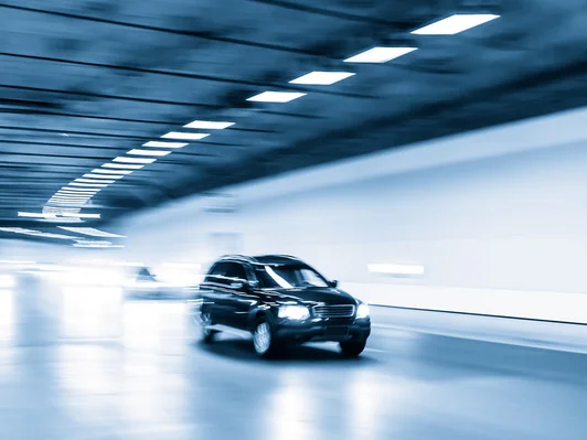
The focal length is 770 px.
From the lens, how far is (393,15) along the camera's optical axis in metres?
11.1

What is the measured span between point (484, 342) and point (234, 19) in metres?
8.00

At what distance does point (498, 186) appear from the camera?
760 inches

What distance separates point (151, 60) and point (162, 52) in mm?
574

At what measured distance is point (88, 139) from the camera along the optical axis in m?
22.5

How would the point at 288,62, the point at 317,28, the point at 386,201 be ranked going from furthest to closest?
1. the point at 386,201
2. the point at 288,62
3. the point at 317,28

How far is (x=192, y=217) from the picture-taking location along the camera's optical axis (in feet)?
135

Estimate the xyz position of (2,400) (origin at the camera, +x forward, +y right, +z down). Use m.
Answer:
(8.80, -3.32, 2.06)

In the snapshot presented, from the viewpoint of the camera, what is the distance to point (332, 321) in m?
12.6

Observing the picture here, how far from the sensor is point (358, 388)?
9.63 meters

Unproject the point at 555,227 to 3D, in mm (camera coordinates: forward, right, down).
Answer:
(17623, 6001, 177)

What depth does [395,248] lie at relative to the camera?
23444 millimetres

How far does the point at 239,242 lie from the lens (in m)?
33.9

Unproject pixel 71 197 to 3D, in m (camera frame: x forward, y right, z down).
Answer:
(41.03, -11.83, -1.17)

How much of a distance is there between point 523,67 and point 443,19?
4141 millimetres

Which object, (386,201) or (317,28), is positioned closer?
(317,28)

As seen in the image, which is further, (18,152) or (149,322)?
(18,152)

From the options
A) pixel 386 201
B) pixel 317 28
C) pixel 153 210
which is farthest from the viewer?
pixel 153 210

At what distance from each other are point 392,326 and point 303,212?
10895 mm

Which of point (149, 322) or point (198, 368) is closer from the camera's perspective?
point (198, 368)

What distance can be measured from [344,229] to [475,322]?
815 cm

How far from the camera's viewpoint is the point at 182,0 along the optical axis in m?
10.2

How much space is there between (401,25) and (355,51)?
165cm
